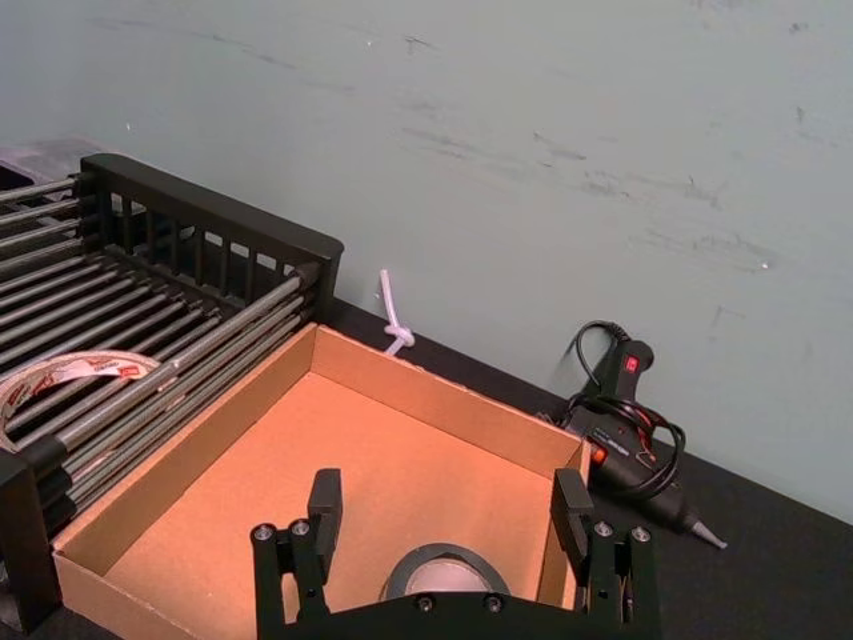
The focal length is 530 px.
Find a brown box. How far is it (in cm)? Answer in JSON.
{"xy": [443, 466], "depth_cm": 34.0}
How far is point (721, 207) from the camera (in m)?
0.347
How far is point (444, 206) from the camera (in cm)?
41.4
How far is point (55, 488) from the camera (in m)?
0.196
